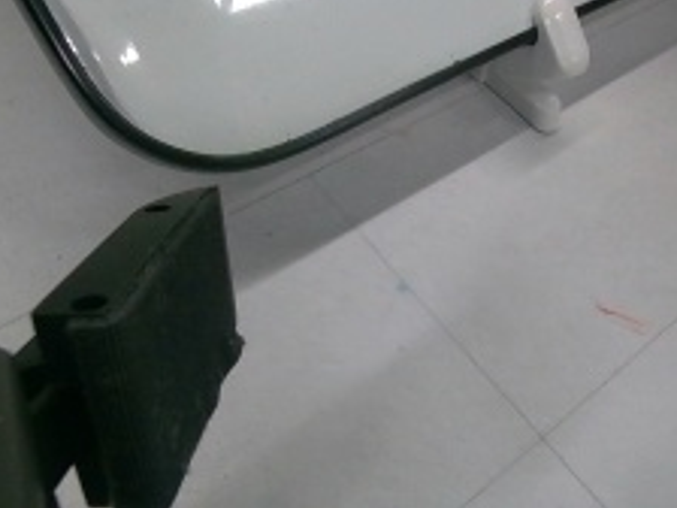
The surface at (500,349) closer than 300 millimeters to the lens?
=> yep
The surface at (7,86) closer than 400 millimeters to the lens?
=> yep
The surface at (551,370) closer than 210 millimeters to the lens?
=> yep
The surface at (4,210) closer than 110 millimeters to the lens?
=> nope
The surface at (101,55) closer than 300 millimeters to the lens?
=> yep
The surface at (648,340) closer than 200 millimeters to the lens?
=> yep
